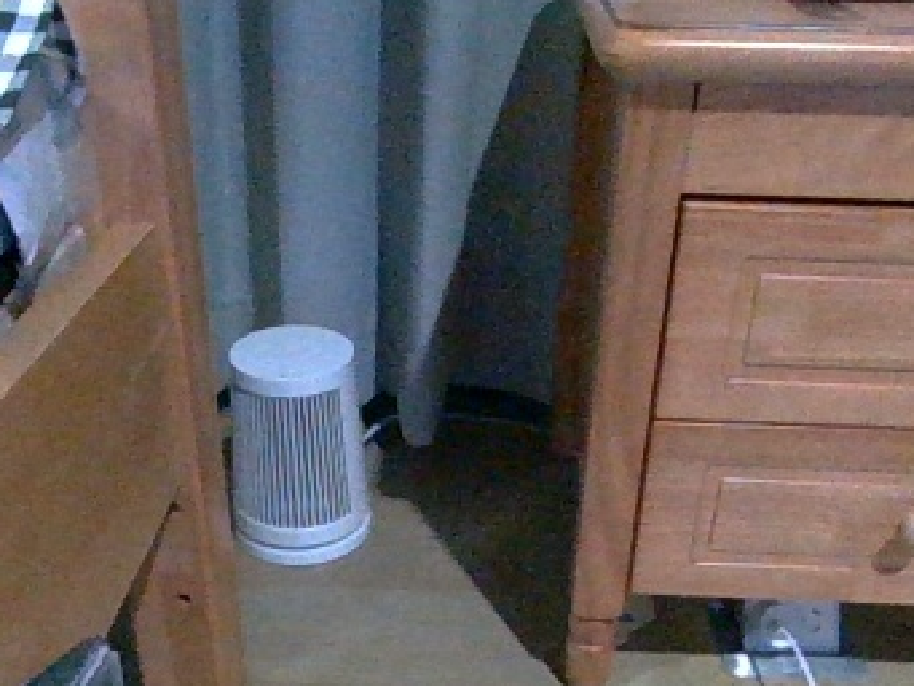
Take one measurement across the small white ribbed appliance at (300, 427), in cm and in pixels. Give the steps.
Actual size ≈ 21.2 cm
Edges: (298, 325), (303, 563)
Size in the image = √((303 - 298)² + (563 - 325)²) = 238 px
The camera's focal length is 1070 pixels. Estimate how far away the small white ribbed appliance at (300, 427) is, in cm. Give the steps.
Distance from the camera = focal length · actual size / size in the image = 1070 · 21.2 / 238 = 95.3 cm
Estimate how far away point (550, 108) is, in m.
0.929
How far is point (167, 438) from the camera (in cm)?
59.3
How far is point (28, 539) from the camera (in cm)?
42.4
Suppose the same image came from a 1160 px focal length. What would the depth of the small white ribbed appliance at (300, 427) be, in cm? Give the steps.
Distance from the camera = focal length · actual size / size in the image = 1160 · 21.2 / 238 = 103.3 cm
